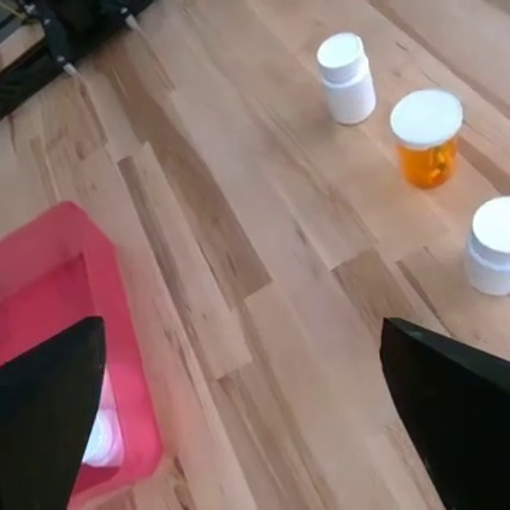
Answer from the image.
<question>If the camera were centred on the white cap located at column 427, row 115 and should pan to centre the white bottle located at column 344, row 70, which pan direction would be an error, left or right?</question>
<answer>right</answer>
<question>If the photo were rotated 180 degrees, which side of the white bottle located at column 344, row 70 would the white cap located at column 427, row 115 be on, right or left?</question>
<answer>left</answer>
